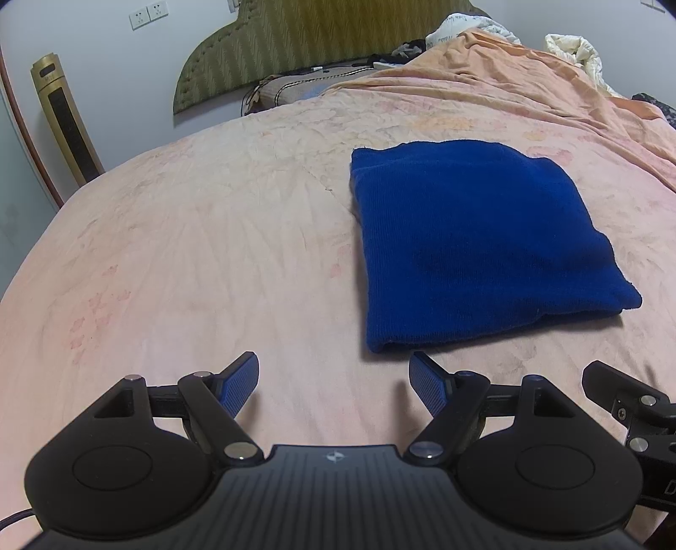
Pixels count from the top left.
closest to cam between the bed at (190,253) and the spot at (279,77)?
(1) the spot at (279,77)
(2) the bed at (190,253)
(2) the bed at (190,253)
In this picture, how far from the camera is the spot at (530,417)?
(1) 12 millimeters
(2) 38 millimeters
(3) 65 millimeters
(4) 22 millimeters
(3) 65 millimeters
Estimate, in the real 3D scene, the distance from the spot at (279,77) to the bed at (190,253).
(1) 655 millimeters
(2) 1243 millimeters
(2) 1243 millimeters
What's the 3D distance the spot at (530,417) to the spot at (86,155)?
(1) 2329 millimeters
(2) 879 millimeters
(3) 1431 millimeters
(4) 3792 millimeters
(3) 1431 millimeters
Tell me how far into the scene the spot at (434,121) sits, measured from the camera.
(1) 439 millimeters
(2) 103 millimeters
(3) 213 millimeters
(1) 439 millimeters
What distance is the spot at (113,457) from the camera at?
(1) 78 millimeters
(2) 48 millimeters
(2) 48 millimeters
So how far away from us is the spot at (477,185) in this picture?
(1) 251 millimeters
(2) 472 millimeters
(1) 251 millimeters
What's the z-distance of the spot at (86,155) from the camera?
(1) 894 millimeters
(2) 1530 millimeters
(1) 894 millimeters
